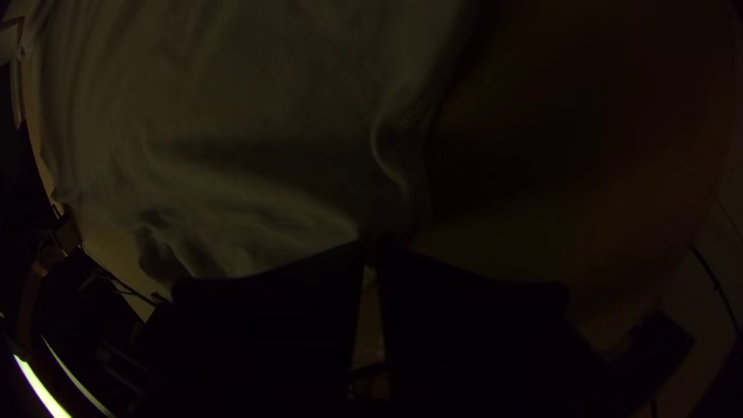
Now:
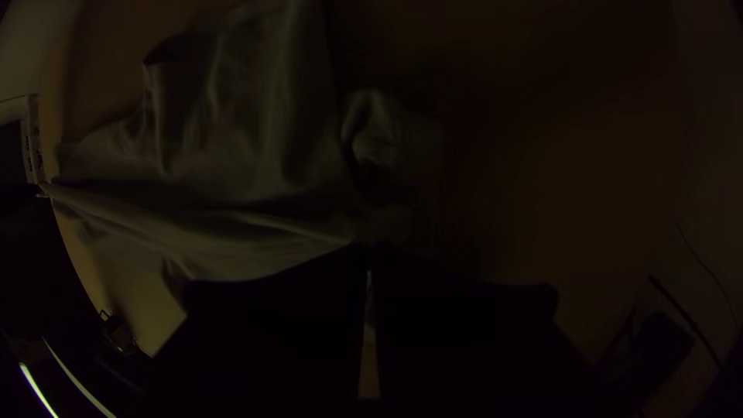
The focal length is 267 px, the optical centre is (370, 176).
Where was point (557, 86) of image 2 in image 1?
out of view
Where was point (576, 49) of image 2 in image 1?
out of view
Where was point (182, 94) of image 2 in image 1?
out of view
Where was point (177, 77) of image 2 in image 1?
out of view
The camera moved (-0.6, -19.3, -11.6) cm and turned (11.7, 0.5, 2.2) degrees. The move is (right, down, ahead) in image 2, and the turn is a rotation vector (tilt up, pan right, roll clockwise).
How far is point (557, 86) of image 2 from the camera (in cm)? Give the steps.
Match in image 1: out of view, so can't triangulate
Depth by eye ≈ 12.9 cm
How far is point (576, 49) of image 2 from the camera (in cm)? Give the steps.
Match in image 1: out of view, so can't triangulate
Depth by eye ≈ 11.9 cm
